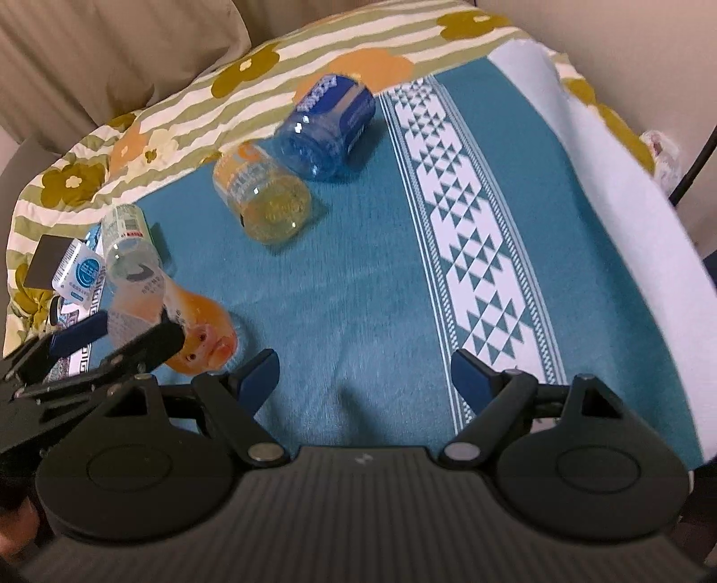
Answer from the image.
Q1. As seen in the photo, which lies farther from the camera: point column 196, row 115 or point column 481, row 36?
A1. Point column 196, row 115.

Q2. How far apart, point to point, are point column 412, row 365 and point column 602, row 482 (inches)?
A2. Approximately 6.3 inches.

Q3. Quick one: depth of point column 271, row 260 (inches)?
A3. Approximately 10.6 inches.

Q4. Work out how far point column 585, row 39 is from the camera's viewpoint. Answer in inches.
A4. Approximately 21.3 inches.

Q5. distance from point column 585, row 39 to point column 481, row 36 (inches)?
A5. Approximately 11.4 inches.

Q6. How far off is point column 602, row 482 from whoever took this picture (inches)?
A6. Approximately 1.5 inches.

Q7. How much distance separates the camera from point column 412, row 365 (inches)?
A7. Approximately 7.8 inches.

